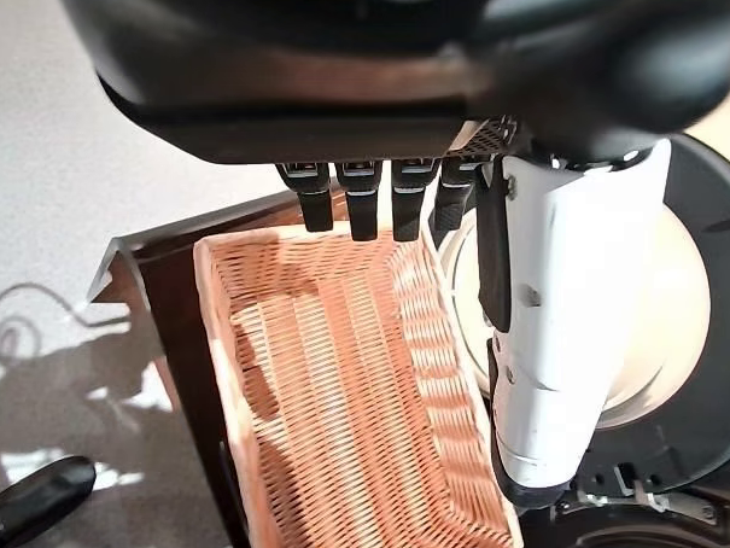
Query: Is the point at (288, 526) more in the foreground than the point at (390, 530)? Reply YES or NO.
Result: YES
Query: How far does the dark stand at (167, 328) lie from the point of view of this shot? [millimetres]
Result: 343
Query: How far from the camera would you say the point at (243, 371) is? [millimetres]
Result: 330
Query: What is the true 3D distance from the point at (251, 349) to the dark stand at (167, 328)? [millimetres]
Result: 74
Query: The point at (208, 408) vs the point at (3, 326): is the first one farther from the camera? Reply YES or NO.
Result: NO
